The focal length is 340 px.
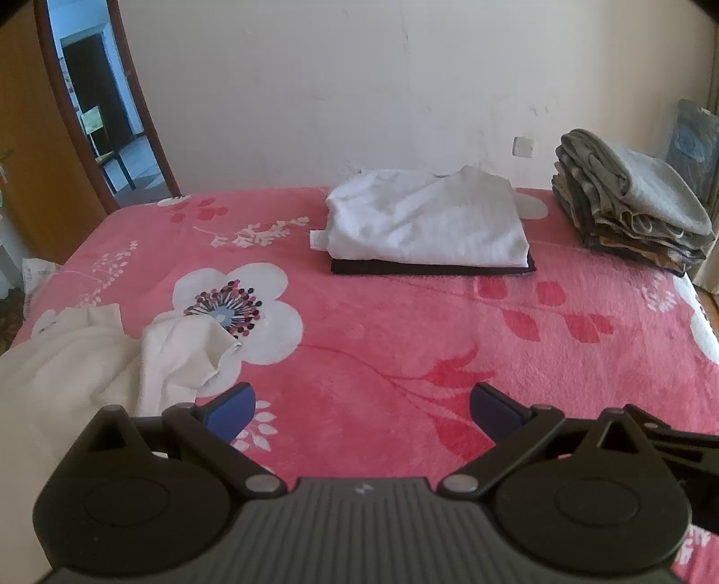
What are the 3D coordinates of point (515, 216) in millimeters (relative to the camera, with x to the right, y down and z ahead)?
(238, -141, 468)

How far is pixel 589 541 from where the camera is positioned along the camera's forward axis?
0.037m

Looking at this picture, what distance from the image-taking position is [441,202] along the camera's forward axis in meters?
0.487

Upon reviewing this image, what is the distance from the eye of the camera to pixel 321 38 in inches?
36.07

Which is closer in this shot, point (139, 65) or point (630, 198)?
point (630, 198)

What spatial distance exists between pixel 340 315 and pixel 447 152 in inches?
40.90

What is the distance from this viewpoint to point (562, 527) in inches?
1.67

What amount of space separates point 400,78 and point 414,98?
95mm

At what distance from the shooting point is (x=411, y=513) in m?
0.053

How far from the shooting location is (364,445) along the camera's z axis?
1.048ft

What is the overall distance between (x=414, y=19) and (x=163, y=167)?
1.281 meters

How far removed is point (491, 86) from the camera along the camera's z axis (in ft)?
3.132

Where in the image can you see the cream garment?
(67, 359)

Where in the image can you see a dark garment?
[432,269]

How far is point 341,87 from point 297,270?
94.0 centimetres

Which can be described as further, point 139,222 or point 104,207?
point 104,207

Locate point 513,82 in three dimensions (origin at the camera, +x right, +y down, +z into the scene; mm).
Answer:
(550, -810, 925)

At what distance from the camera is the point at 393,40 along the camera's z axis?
2.954 ft

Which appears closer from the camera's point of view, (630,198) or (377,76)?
(630,198)
